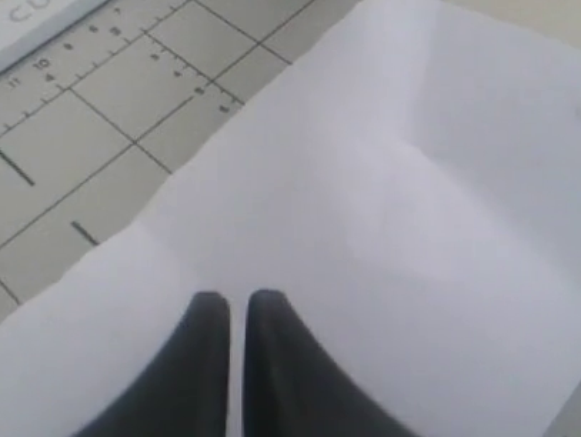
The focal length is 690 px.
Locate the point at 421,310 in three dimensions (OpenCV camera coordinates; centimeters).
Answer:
(3.0, 2.1, 16.3)

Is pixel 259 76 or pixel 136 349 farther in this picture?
pixel 259 76

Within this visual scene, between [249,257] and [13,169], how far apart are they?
0.072 metres

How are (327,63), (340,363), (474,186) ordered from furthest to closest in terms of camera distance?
(327,63) → (474,186) → (340,363)

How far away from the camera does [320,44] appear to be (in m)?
0.203

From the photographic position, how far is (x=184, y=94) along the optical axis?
0.649 ft

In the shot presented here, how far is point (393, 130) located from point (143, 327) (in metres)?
0.083

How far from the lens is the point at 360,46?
0.202m

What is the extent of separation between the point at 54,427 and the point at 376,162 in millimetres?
100

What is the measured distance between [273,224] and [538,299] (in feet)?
0.209

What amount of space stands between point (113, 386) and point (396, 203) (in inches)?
3.19

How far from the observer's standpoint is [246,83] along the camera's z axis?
7.85 inches

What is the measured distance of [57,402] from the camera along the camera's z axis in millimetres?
151

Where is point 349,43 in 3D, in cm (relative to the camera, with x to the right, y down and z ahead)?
(1.7, -5.2, 20.2)

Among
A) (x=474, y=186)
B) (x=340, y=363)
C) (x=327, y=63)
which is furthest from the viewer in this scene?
(x=327, y=63)

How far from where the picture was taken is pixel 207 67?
203 millimetres

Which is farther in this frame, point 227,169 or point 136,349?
point 227,169

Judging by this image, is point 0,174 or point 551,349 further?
point 0,174

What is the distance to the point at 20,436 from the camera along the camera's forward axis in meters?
0.147

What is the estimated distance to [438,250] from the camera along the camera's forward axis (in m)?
0.170

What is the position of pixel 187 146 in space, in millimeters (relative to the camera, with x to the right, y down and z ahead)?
(-29, -20, 189)

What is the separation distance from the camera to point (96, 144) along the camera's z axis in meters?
0.189

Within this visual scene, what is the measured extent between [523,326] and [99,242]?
10.3cm
